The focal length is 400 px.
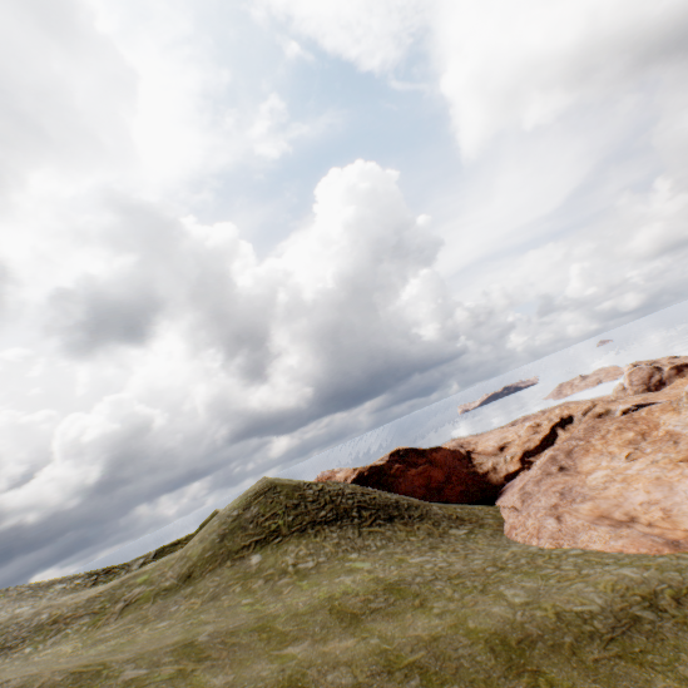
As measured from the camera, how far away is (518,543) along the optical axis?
1088 inches

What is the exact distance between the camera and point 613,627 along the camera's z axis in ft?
45.7

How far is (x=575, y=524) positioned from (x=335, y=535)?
53.8ft

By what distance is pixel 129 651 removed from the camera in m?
17.5

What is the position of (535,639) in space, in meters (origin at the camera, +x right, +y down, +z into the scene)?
(6.37, 9.80, 13.70)

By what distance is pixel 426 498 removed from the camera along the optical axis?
4816 centimetres

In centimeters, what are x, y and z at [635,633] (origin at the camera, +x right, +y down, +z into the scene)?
(959, 949, 1348)

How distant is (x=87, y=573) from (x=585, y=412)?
239 ft

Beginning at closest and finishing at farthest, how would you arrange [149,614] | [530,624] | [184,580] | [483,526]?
[530,624] < [149,614] < [184,580] < [483,526]

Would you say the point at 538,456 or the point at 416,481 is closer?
the point at 416,481

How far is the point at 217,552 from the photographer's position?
31.9 metres

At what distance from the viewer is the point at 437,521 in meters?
33.6

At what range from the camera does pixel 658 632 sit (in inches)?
526

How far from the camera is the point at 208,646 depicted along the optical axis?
16.6 metres

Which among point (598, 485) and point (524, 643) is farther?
point (598, 485)

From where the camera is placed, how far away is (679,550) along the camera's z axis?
19.2m

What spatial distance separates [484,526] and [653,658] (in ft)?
70.5

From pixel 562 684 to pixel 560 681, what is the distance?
15cm

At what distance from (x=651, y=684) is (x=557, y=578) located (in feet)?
25.8

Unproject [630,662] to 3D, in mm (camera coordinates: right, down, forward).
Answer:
(8539, 9449, 12253)

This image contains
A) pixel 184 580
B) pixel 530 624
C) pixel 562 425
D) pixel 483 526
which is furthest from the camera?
pixel 562 425

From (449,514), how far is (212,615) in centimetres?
2121

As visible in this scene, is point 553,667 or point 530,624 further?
point 530,624
